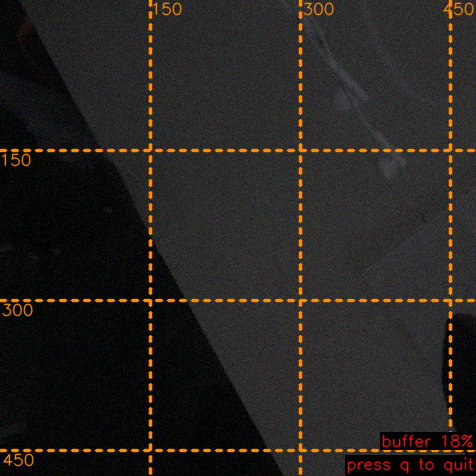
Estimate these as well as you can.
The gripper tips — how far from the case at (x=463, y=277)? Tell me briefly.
I estimate 29.1 centimeters.
